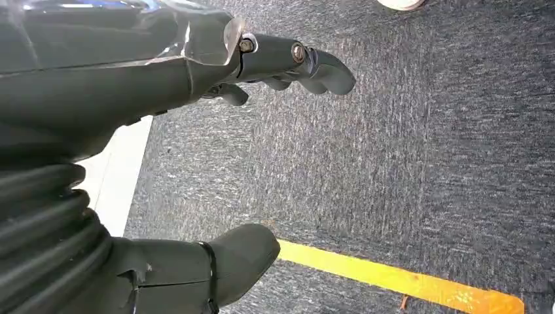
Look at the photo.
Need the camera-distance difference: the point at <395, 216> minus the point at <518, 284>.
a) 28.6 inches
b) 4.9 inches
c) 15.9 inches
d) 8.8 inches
b)
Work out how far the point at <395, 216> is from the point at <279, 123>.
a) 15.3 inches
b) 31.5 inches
a)
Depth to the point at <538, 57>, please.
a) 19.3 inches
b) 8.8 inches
a)
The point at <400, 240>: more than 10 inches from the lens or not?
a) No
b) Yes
b)
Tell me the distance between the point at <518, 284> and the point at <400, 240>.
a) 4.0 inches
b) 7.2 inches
b)
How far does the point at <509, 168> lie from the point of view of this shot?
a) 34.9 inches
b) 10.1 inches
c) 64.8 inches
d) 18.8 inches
d)
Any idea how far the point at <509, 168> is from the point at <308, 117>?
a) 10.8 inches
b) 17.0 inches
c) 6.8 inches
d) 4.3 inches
b)
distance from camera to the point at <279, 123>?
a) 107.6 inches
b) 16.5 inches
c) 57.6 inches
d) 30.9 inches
d)
